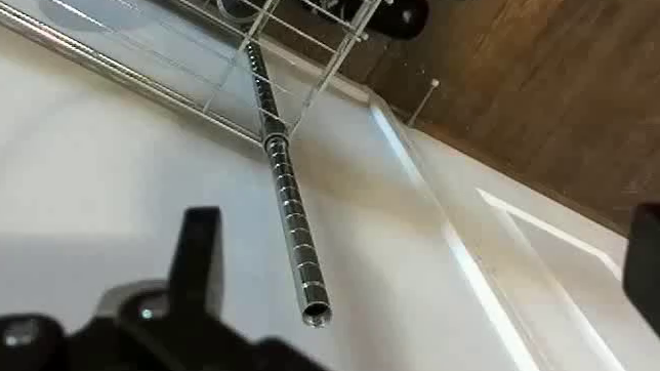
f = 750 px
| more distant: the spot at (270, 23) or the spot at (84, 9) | the spot at (270, 23) |
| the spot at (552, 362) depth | 83.4cm |
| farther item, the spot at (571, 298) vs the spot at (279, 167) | the spot at (571, 298) |
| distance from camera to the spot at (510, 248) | 111.1cm |
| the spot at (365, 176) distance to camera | 99.5cm |
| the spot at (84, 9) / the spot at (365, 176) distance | 41.6cm |
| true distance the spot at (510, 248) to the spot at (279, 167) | 49.7cm |
